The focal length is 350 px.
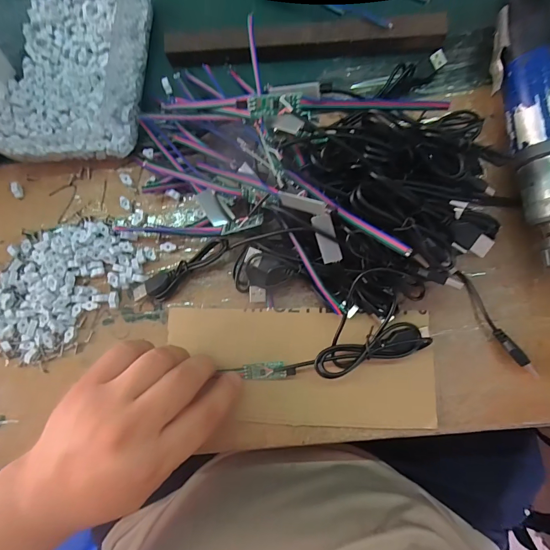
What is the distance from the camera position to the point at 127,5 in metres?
0.31

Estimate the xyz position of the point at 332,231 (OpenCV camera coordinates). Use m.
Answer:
(0.039, -0.029, 0.235)

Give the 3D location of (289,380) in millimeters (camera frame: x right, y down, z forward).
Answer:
(10, 79, 261)

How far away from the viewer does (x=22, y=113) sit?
29.0cm

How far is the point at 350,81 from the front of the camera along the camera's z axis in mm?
304

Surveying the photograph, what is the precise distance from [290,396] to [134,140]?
24.5 centimetres

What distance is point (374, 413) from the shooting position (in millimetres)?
261

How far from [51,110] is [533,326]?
1.373 ft

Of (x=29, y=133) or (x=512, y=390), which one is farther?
(x=29, y=133)

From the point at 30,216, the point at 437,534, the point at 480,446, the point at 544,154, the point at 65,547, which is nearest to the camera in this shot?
the point at 544,154

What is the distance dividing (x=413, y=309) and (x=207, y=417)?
167 mm

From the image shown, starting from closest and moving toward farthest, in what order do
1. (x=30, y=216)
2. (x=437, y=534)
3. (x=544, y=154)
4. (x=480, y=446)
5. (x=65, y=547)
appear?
(x=544, y=154), (x=437, y=534), (x=30, y=216), (x=480, y=446), (x=65, y=547)

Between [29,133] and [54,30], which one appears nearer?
[29,133]

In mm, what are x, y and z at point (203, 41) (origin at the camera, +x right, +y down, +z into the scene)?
(-64, -208, 311)

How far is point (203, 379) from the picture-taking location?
0.751ft

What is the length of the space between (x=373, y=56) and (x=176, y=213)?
0.715ft

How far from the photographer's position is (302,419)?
26.1cm

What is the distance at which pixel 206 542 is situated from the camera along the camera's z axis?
256 millimetres

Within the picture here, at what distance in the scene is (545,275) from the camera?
0.845 ft

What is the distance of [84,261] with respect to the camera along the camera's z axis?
28.7cm

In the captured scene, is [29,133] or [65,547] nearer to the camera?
[29,133]

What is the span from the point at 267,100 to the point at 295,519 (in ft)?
0.94

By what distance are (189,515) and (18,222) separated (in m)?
0.30
